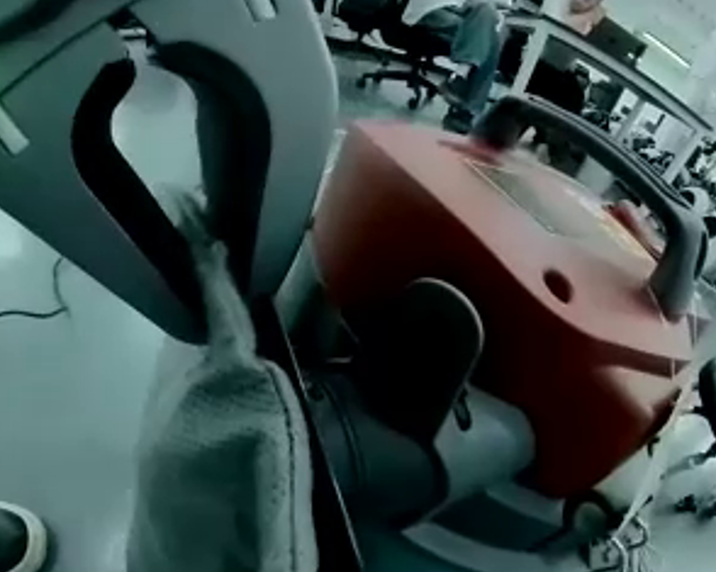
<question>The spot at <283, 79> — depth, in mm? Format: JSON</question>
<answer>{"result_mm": 81}</answer>
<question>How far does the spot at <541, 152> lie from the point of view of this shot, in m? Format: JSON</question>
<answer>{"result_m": 2.261}</answer>
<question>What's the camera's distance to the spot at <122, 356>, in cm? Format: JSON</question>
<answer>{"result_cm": 49.2}</answer>
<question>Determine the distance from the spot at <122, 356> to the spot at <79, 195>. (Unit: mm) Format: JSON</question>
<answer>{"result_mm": 531}</answer>
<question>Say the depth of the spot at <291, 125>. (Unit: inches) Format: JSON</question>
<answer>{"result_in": 3.4}</answer>
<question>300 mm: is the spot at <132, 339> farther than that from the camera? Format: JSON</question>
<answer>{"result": true}</answer>
